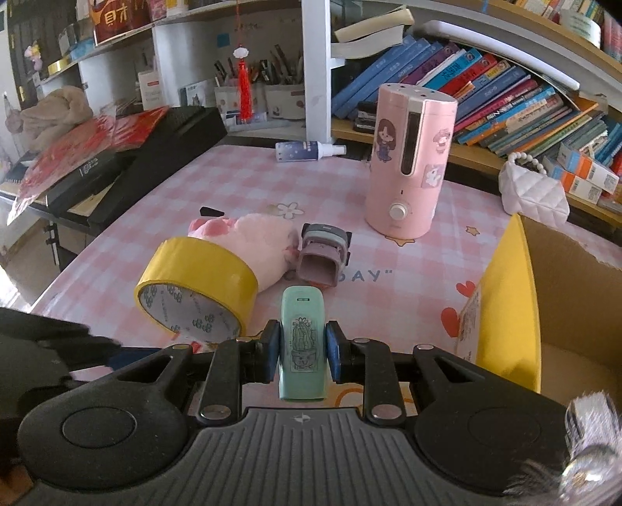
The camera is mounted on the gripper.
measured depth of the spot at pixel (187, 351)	8 centimetres
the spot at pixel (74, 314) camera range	25 centimetres
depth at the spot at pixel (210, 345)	23 centimetres
